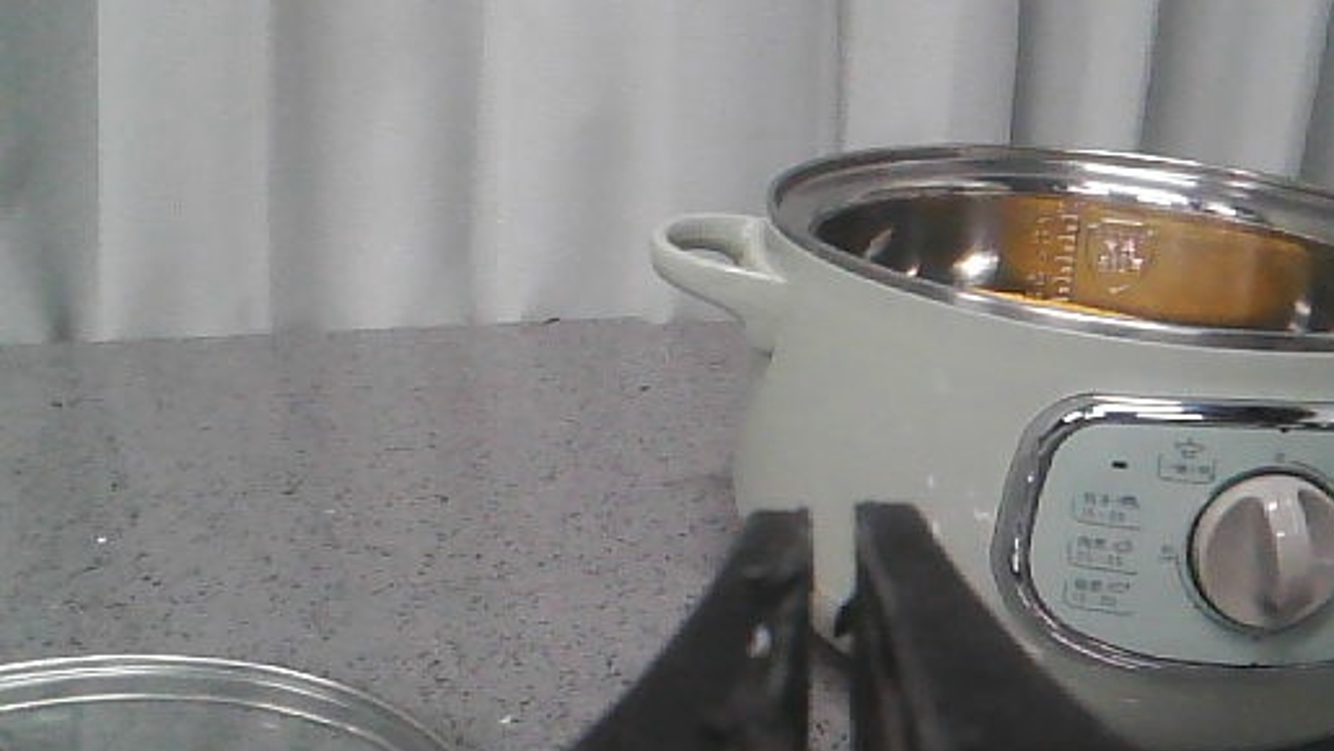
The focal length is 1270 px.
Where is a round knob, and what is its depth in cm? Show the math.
Location: (1270, 539)
Endpoints: (1212, 606), (1326, 493)
Span in pixels = sqrt((1326 - 1212)**2 + (606 - 493)**2) = 161 px
Real span ~ 4.0 cm
Distance = focal length * real span / span in pixels = 1270 * 4.0 / 161 = 31.6 cm
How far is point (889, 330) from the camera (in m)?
0.348
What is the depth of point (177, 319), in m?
0.643
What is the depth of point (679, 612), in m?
0.439
